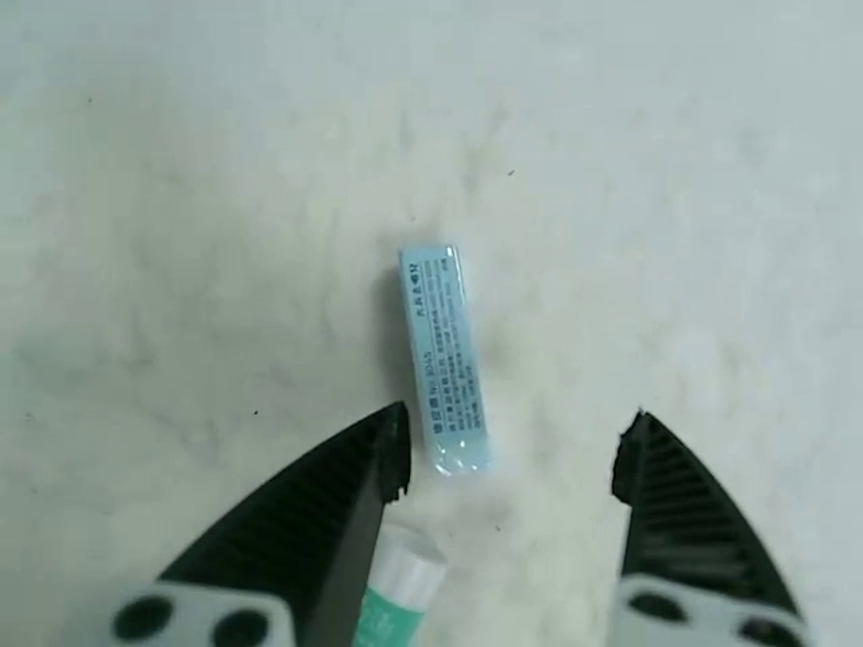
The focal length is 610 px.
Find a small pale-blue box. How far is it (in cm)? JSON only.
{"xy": [442, 357], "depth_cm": 16.3}
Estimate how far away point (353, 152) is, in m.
0.185
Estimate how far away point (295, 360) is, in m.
0.179
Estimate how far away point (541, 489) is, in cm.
17.4
